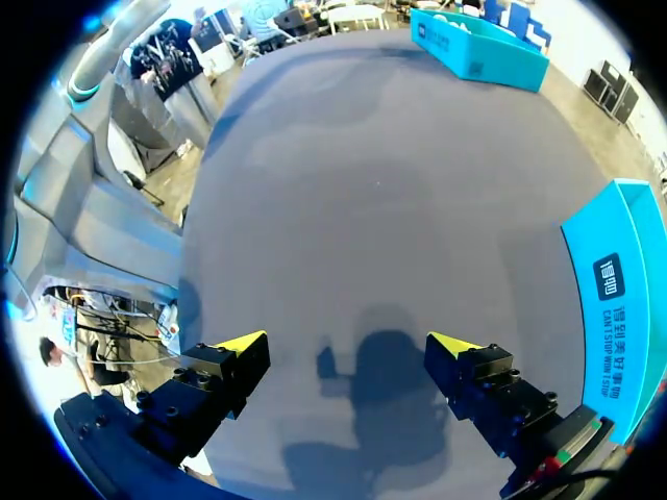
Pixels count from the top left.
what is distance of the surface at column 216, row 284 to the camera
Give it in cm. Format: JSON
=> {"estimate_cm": 28.5}
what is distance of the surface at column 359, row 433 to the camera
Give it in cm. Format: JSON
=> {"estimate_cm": 19.7}
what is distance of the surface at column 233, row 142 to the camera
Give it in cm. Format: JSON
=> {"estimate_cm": 38.4}
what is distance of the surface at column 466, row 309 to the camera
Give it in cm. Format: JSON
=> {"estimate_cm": 22.2}
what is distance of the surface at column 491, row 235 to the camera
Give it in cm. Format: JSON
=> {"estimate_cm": 24.0}
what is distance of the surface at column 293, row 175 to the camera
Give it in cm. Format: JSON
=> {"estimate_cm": 31.8}
